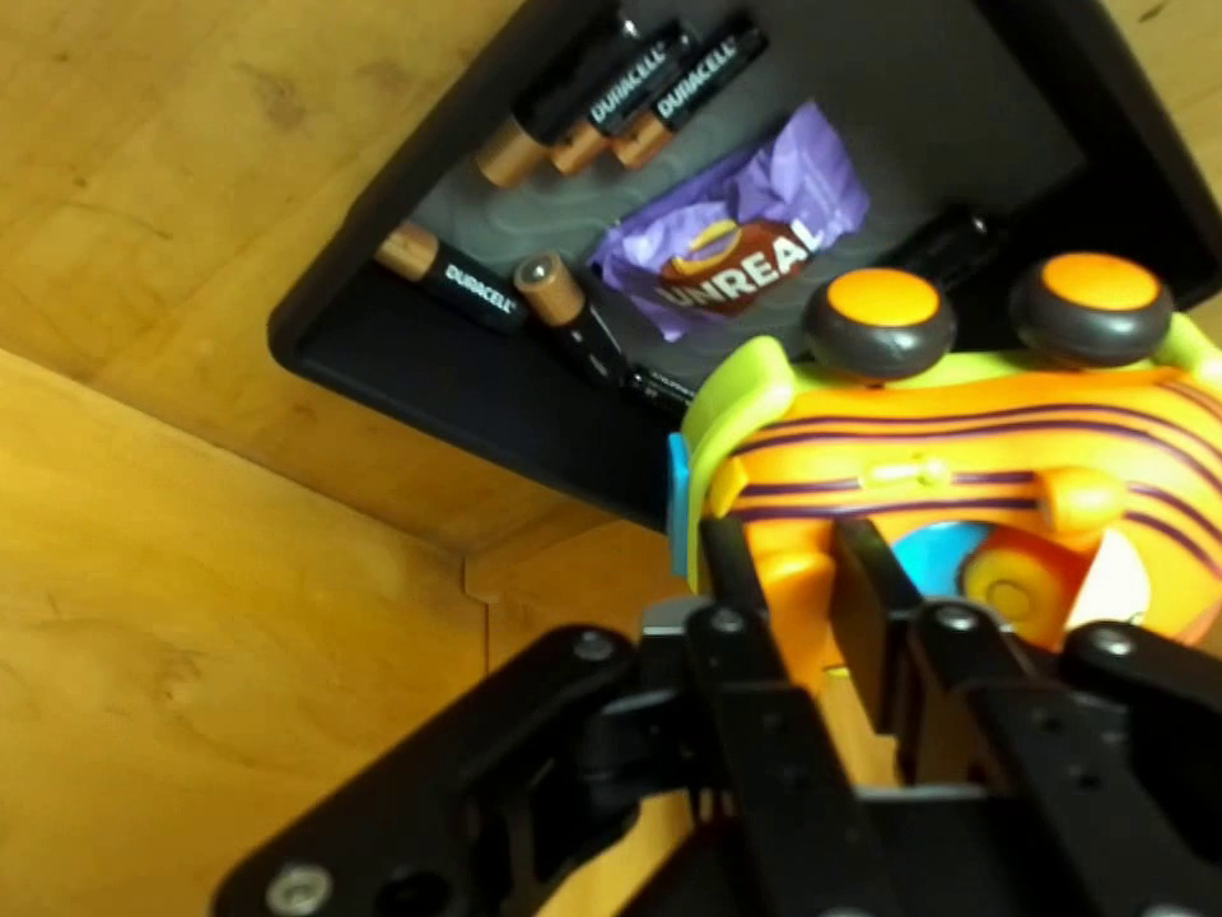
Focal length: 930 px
Q: To approach the toy at pixel (1054, 469) from the side facing the purple snack at pixel (737, 227), do I come in from the left or right, in the camera view?
[1] left [2] right
A: 1
Q: Turn the photo upside down with a half-turn. Is the toy at pixel (1054, 469) then to the left or right of the purple snack at pixel (737, 227)?
[1] right [2] left
A: 2
